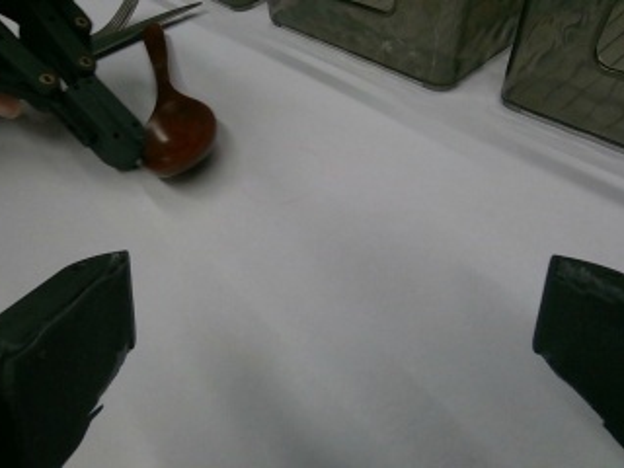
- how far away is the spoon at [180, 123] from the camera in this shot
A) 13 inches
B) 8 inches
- B
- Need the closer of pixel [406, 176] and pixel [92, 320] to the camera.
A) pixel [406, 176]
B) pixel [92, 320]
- B
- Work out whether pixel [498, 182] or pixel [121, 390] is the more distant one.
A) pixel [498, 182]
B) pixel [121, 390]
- A
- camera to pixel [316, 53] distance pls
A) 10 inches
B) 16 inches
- A
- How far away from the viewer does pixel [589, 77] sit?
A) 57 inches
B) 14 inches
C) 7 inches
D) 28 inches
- C
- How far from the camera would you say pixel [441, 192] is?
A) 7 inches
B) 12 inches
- A
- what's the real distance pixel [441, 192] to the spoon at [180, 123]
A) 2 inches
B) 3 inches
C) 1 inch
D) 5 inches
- D
